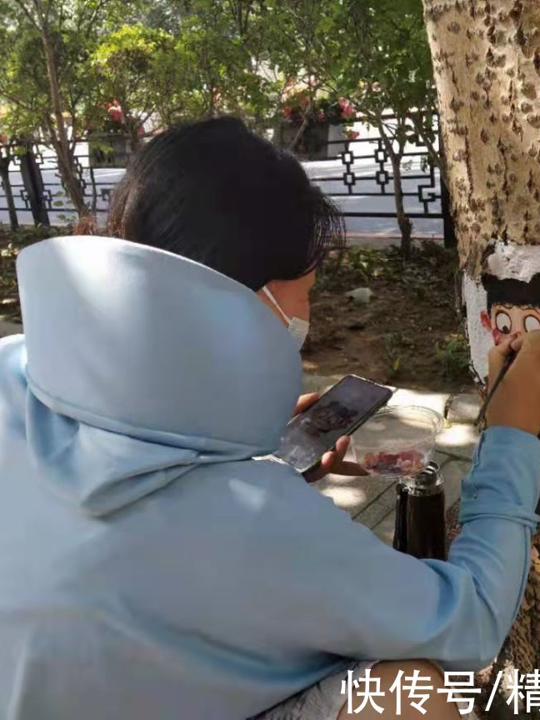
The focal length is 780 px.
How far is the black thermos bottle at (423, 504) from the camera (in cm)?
172.0
